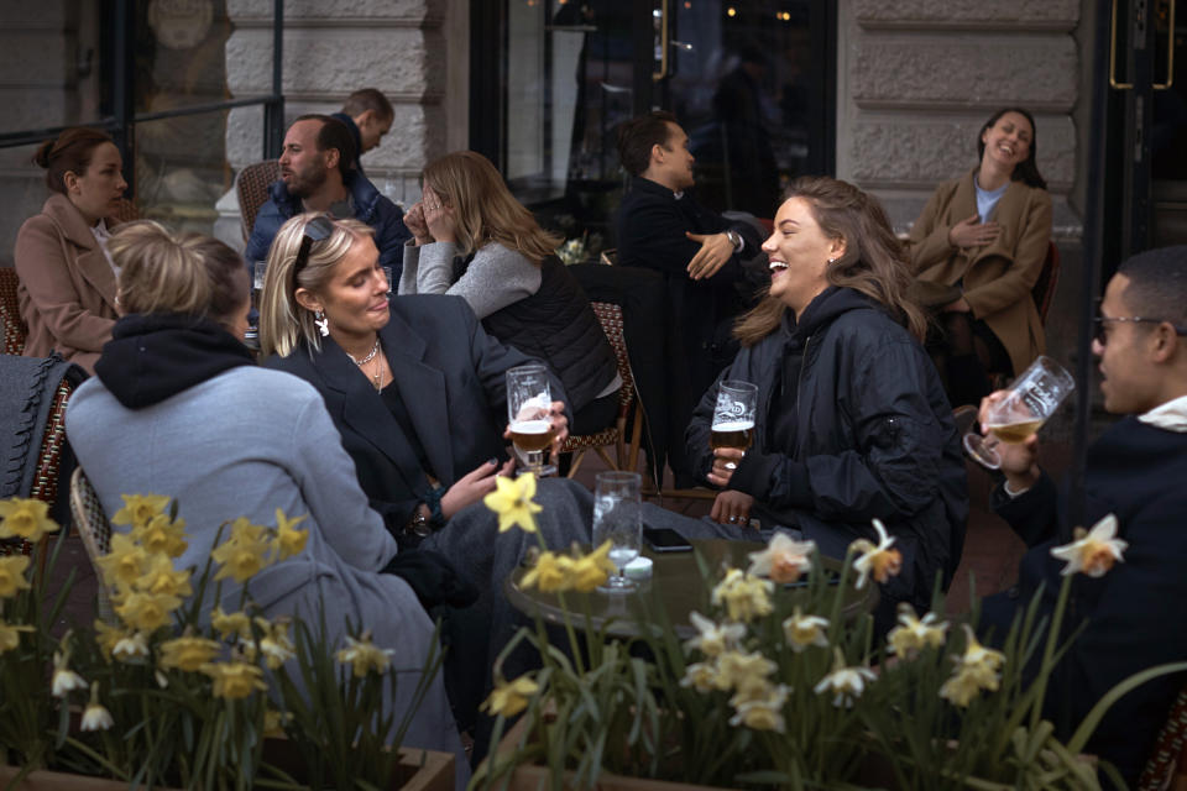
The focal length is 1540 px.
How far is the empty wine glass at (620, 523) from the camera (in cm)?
267.2
